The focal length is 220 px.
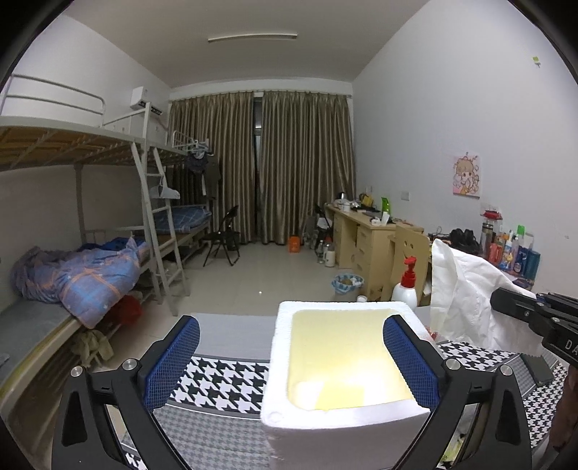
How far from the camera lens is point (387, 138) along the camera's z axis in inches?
91.76

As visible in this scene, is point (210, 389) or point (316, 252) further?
point (316, 252)

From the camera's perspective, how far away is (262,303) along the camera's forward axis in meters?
1.981

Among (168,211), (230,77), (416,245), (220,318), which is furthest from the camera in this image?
(230,77)

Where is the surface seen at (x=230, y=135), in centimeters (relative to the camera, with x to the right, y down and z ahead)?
(-102.2, -196.4, 329.2)

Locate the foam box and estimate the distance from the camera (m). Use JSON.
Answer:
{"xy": [285, 361], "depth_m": 0.181}

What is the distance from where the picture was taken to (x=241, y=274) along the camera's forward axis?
8.484 ft

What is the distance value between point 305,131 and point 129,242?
3.189 metres

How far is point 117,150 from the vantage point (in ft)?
4.578

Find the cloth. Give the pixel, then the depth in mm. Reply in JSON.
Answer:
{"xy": [462, 289], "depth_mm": 126}

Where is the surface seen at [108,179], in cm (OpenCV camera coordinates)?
(-222.7, -88.1, 193.1)

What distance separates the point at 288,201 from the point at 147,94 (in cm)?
308.1

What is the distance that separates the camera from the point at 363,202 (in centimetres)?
289.9

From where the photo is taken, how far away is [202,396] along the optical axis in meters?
0.282

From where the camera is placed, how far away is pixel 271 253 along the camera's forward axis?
3384 mm

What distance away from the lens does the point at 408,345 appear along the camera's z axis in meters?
0.080

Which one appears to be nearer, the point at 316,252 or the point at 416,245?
the point at 416,245

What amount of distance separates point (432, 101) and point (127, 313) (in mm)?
3111

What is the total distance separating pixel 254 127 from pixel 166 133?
164.7cm
